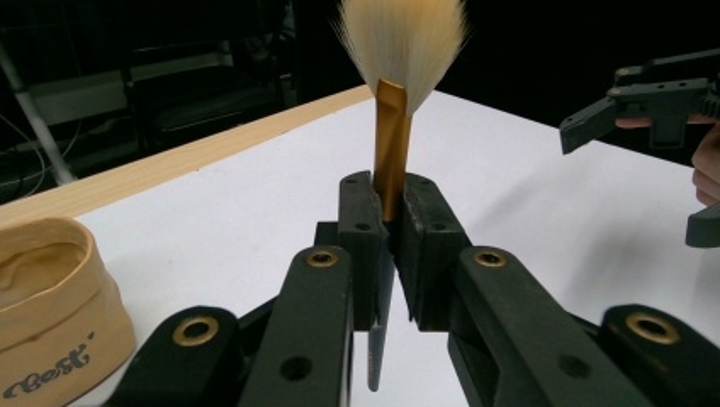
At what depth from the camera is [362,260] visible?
82 millimetres

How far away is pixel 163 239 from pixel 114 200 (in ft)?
0.39

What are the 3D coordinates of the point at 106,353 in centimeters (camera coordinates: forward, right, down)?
(19.9, -13.8, 8.1)

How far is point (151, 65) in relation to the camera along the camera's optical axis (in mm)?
1438

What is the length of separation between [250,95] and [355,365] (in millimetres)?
1077

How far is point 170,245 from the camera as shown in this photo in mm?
296

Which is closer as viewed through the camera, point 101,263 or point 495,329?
point 495,329

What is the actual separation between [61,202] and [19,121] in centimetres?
158.4

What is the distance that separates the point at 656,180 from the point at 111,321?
518 millimetres

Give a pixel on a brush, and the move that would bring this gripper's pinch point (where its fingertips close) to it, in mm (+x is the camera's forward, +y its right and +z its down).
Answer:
(399, 102), offset (-25, -1, -26)

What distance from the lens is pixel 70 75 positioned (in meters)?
1.46

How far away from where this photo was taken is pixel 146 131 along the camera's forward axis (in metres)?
1.02

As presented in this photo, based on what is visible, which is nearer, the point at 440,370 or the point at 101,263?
the point at 101,263

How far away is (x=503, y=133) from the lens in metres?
0.49

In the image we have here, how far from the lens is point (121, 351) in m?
0.21

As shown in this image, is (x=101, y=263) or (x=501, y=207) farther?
(x=501, y=207)

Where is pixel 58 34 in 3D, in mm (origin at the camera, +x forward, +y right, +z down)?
(1383, -1139, -641)

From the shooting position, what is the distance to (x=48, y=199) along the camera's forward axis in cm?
36.8
